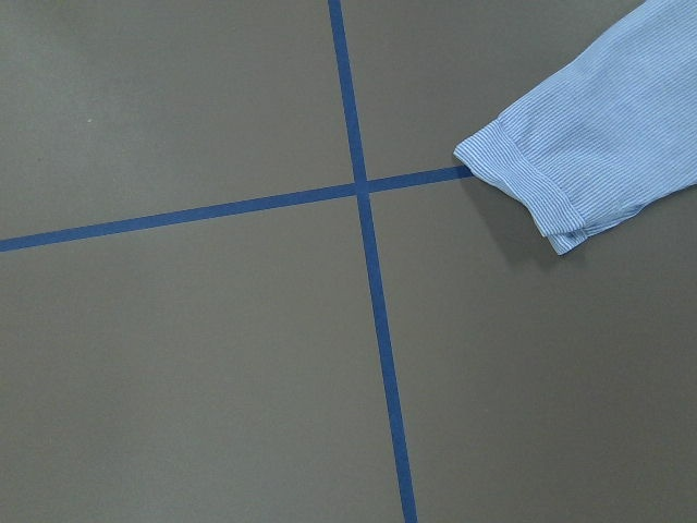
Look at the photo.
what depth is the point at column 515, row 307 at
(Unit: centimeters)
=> 38.5
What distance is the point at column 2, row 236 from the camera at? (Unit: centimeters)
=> 42.4
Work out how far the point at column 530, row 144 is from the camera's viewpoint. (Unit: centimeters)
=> 39.1
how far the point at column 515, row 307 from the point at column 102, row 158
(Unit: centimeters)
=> 35.5
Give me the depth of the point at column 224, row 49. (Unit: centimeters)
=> 41.8
